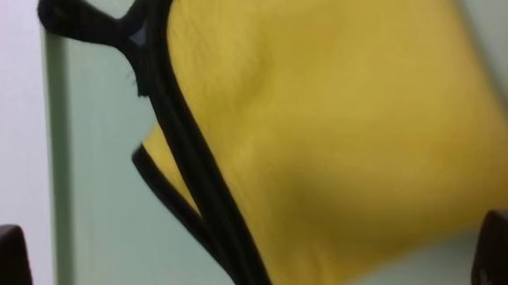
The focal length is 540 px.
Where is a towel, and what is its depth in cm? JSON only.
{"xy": [322, 115], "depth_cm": 24.3}
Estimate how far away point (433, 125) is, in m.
0.236
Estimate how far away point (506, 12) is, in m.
0.230
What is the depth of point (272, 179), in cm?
25.0
